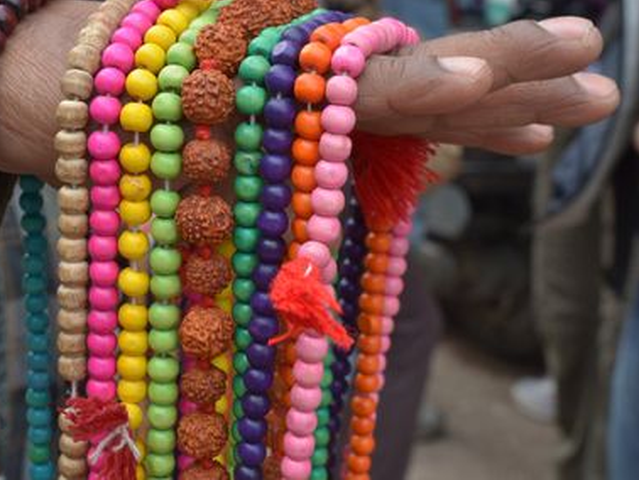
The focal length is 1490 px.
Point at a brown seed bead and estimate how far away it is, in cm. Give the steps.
Position in the image: (205, 220)
Edge pixels: (176, 215), (232, 225)
Span in pixels = sqrt((232 - 176)^2 + (225 - 215)^2) = 57 px
Actual span: about 1.6 cm
Distance from the camera = focal length * actual span / span in pixels = 1490 * 1.6 / 57 = 41.8 cm
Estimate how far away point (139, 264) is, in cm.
43.2
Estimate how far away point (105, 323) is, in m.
0.430
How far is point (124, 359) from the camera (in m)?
0.431
